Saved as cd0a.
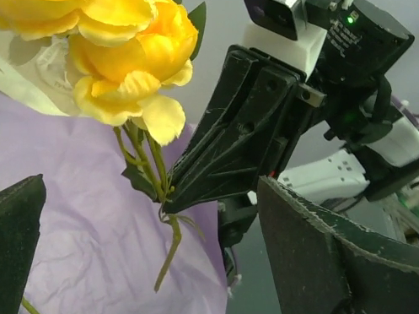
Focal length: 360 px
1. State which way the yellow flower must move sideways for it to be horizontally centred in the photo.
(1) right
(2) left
1
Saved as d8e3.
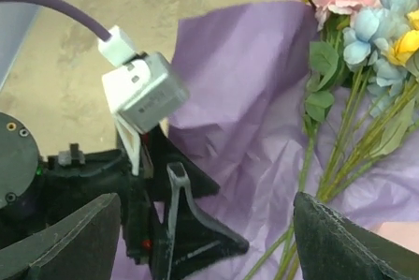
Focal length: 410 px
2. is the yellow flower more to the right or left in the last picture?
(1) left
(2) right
2
